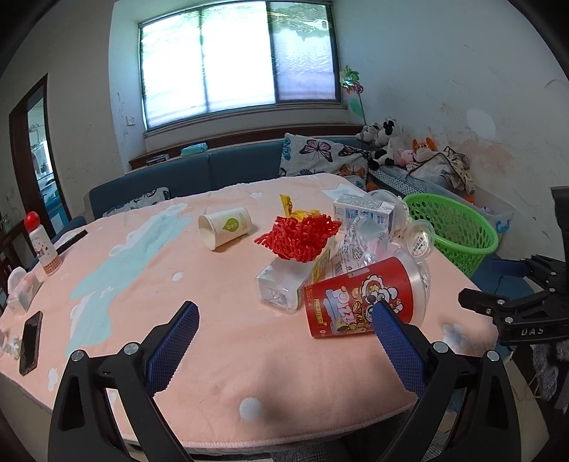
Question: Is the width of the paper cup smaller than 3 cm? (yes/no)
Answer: no

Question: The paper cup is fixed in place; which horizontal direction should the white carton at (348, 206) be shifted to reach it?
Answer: left

